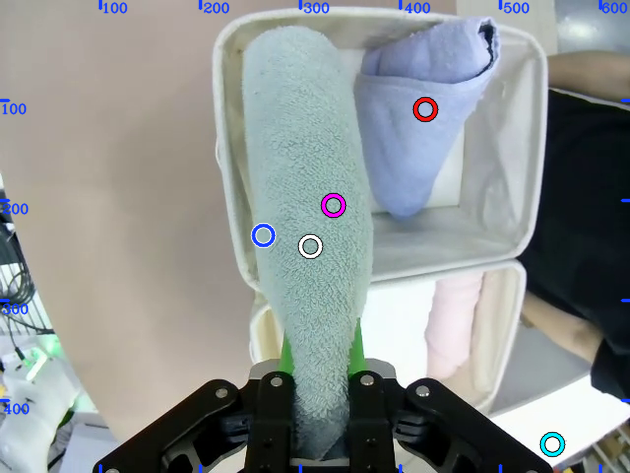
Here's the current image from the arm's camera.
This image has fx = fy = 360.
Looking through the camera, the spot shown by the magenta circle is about 5 inches away.
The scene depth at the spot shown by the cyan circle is 33 inches.
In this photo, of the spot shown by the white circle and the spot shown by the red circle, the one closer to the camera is the spot shown by the white circle.
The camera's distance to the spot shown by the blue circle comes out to 5 inches.
